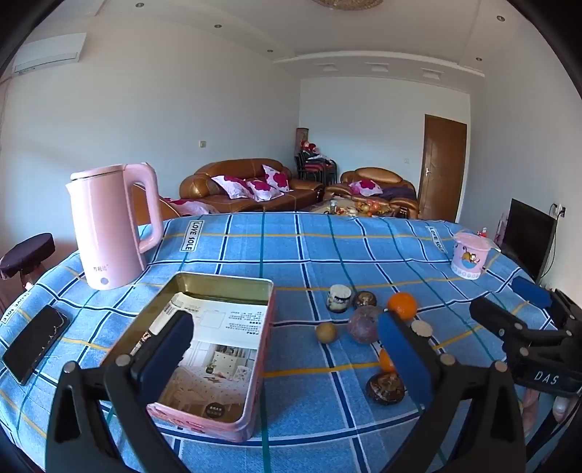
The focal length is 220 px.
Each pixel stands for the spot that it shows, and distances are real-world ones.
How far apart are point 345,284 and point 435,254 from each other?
29.8 cm

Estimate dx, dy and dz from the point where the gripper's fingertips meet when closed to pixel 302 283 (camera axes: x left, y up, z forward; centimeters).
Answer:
(-2.9, -2.4, 23.8)

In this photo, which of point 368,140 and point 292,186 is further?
point 368,140

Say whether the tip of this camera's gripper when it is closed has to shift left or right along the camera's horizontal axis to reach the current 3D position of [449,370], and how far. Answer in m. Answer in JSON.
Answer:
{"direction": "right", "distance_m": 0.059}

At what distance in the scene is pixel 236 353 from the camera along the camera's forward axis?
0.231 meters

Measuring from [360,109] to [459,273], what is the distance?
4332 millimetres

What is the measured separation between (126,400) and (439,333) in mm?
347

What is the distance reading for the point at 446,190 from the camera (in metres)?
3.301

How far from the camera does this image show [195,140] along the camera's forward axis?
7.786 feet

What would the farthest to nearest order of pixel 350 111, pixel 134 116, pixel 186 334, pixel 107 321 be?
pixel 350 111
pixel 134 116
pixel 107 321
pixel 186 334

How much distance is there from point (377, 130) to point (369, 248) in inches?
163.05

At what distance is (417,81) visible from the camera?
2739 mm

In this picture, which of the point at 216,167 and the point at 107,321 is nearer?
the point at 107,321

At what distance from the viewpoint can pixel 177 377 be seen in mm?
188

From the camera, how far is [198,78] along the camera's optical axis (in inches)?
80.29

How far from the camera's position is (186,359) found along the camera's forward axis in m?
0.213

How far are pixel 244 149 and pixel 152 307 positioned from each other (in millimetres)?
3356

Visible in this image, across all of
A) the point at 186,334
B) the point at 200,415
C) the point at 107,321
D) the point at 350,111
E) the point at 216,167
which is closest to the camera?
the point at 186,334

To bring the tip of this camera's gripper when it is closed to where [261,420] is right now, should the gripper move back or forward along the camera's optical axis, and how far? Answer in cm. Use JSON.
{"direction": "forward", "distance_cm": 2.8}

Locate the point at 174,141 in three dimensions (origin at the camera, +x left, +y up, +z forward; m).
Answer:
(1.273, 1.237, 2.127)

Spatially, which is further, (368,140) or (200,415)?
(368,140)

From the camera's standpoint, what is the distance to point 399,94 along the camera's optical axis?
3.056 meters

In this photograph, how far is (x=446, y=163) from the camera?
10.283ft

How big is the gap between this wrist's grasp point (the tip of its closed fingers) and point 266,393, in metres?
0.124

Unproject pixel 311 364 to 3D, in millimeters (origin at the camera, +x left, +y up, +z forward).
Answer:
(-30, -127, 222)

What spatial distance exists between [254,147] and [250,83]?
3.693ft

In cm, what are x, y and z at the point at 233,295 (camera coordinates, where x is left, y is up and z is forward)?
(7.5, -6.8, 31.4)
